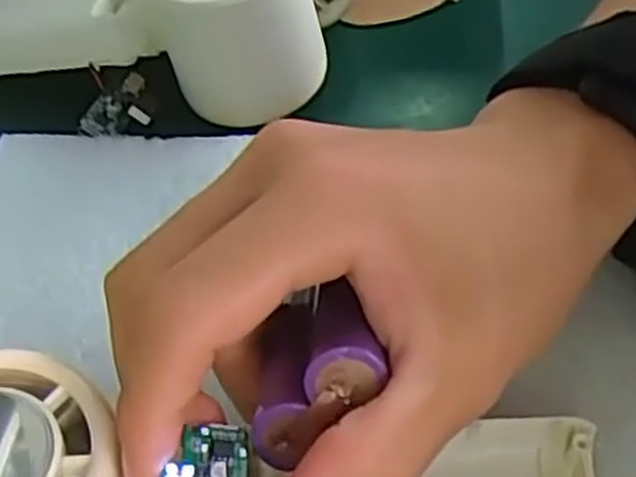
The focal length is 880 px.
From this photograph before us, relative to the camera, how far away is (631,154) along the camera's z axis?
220 millimetres

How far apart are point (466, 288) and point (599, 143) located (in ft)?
0.205

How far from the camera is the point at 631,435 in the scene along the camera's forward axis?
23.2 centimetres

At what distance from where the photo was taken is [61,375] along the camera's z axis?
19.4cm

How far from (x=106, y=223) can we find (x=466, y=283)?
0.152 metres

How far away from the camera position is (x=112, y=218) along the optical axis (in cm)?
29.3

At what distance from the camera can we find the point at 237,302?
0.165 metres

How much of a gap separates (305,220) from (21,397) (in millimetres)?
76

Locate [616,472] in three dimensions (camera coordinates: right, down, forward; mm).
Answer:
(77, 61, 226)

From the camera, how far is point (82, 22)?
323mm

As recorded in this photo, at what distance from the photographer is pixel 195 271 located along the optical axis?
0.544 ft

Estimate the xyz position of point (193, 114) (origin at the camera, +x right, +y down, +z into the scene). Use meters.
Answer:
(-0.047, -0.046, 0.329)

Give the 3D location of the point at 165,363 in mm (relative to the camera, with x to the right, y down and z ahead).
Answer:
(-29, 24, 166)

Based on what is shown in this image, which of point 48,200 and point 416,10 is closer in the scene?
point 48,200

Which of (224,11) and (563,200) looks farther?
(224,11)

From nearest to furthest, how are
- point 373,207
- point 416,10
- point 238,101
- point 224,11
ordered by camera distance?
point 373,207, point 224,11, point 238,101, point 416,10

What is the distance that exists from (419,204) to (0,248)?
0.541 ft

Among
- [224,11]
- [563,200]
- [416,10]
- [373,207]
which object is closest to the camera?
[373,207]

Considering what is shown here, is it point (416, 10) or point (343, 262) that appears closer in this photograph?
point (343, 262)

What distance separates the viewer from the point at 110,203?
0.976ft

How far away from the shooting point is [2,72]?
0.337m
